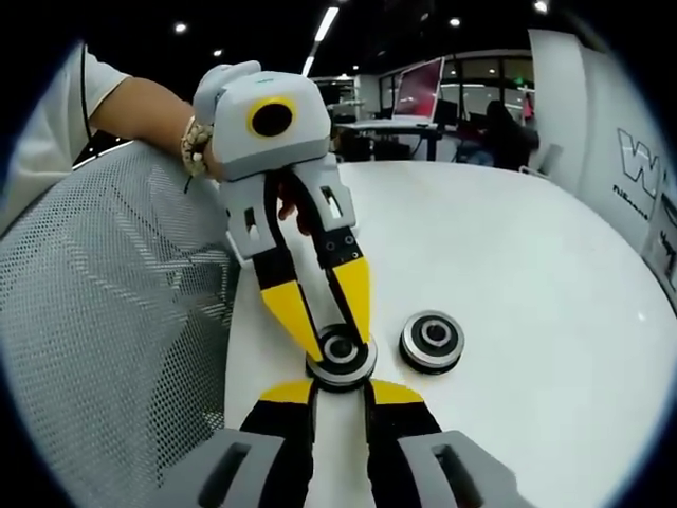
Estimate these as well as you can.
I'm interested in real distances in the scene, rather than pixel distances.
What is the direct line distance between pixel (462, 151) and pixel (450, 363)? ~2027 mm
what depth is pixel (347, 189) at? ~143 mm
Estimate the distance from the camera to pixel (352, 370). ~116 mm
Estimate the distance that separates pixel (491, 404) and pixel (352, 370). ~97 mm
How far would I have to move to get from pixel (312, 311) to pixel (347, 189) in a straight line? ~95 mm
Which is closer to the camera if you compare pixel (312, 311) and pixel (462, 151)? pixel (312, 311)
